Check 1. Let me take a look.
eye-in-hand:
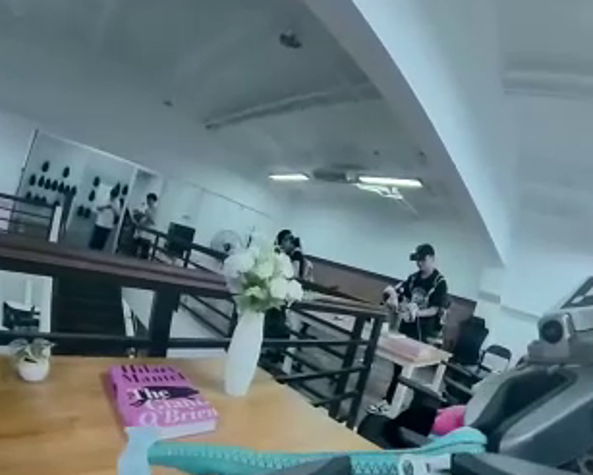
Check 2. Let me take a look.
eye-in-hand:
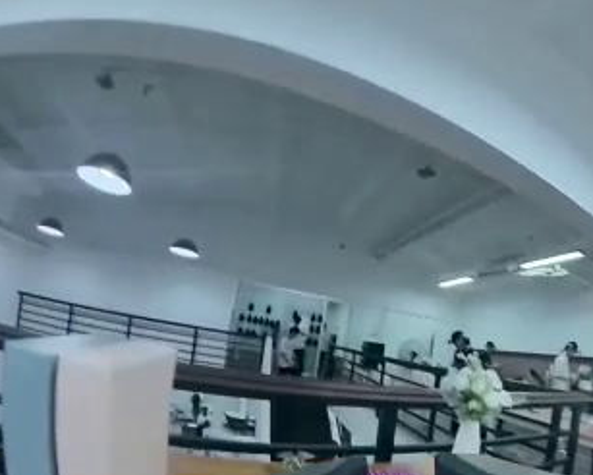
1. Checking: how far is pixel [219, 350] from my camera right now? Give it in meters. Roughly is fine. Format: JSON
{"answer_m": 5.5}
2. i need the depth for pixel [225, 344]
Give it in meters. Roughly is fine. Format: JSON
{"answer_m": 5.5}
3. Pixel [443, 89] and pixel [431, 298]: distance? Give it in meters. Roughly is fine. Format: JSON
{"answer_m": 4.6}
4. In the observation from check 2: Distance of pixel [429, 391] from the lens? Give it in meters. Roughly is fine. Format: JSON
{"answer_m": 0.9}
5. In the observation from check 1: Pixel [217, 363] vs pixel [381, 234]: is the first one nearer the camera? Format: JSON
{"answer": true}
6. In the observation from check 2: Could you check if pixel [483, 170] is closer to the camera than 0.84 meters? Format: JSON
{"answer": false}
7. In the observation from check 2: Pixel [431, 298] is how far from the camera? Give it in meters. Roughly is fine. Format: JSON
{"answer_m": 5.0}
